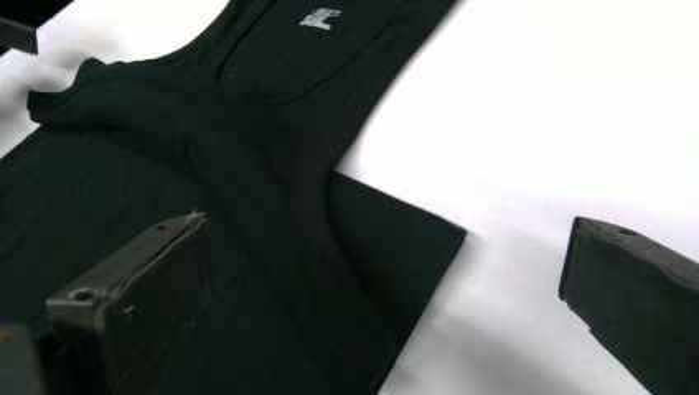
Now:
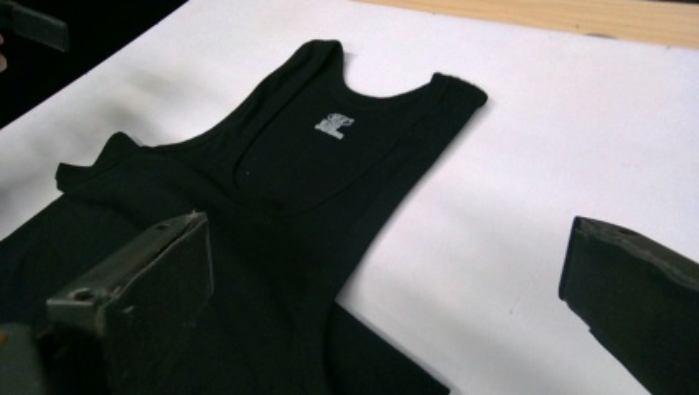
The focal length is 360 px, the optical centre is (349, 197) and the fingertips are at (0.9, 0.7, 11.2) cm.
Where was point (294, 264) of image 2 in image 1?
[287, 143]
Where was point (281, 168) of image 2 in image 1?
[266, 65]
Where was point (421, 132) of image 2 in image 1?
[414, 5]
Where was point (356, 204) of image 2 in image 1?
[350, 82]
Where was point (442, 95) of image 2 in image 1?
out of view
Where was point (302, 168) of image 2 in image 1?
[289, 61]
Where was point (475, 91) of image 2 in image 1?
out of view
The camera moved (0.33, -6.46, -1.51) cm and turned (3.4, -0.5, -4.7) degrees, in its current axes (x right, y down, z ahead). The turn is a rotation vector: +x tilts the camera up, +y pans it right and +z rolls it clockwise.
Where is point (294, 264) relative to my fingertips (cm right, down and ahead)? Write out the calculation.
In image 1: (287, 143)
Lens distortion: small
Corrected for the turn = (287, 143) rotated by (-3.4, 0.5, 4.7) degrees = (294, 160)
Parallax in y = 160 - 264 = -104 px
Pixels from centre = 160 - 197 = -37 px
Depth = (focal length * move down - pixels from centre * move ahead) / parallax = (360 * (-6.46) - (-37) * (-1.51)) / (-104) = (-2325.6 - 55.87) / (-104) = -2381.47 / (-104) = 22.9 cm
Right of the camera = (x - centre x) * depth / focal length = (294 - 349) * 22.9 / 360 = -3.5 cm
Down from the camera = (y - centre y) * depth / focal length = (264 - 197) * 22.9 / 360 = 4.3 cm
Offset = (right, down, depth) - fingertips = (-3.5, 4.3, 22.9) - (0.9, 0.7, 11.2) = (-4.4, 3.6, 11.7) cm
Would closing now pinch that exact spot? no
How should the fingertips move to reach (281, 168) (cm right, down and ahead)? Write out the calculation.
In image 1: (266, 65)
Lens distortion: small
Corrected for the turn = (266, 65) rotated by (-3.4, 0.5, 4.7) degrees = (281, 83)
Parallax in y = 83 - 168 = -85 px
Pixels from centre = 83 - 197 = -114 px
Depth = (focal length * move down - pixels from centre * move ahead) / parallax = (360 * (-6.46) - (-114) * (-1.51)) / (-85) = (-2325.6 - 172.14) / (-85) = -2497.74 / (-85) = 29.4 cm
Right of the camera = (x - centre x) * depth / focal length = (281 - 349) * 29.4 / 360 = -5.6 cm
Down from the camera = (y - centre y) * depth / focal length = (168 - 197) * 29.4 / 360 = -2.4 cm
Offset = (right, down, depth) - fingertips = (-5.6, -2.4, 29.4) - (0.9, 0.7, 11.2) = (-6.5, -3.1, 18.2) cm
Would closing now pinch that exact spot? no
